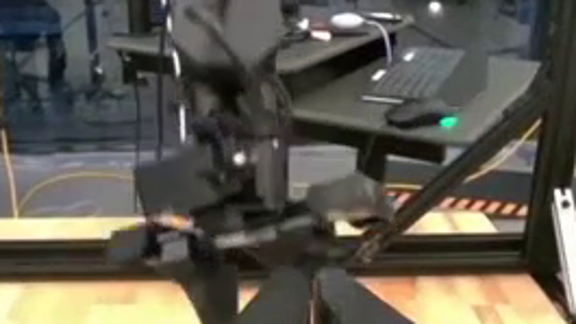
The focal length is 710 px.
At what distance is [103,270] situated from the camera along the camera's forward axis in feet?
2.693

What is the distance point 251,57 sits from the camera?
37.9 centimetres

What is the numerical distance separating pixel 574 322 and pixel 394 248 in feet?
0.720

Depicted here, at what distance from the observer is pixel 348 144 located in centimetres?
116.7

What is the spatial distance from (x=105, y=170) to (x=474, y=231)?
2613mm

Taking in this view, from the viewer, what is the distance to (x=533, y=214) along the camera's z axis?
818mm

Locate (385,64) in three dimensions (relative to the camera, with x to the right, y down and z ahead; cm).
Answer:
(20.1, -20.2, 148.3)

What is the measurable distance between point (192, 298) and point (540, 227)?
0.507m

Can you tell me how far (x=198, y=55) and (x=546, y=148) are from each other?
20.43 inches

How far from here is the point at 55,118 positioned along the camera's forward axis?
11.860ft

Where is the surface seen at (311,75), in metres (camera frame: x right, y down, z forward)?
(0.043, -0.163, 1.334)

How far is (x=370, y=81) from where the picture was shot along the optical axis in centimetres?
137.0

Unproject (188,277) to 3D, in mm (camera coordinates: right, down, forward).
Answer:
(-64, 74, 446)

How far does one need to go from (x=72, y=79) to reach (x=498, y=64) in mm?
2585

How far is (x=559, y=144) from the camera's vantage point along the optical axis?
0.771 metres

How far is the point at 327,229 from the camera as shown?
42.1 centimetres

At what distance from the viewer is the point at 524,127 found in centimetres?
77.5

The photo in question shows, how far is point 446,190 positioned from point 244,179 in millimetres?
454
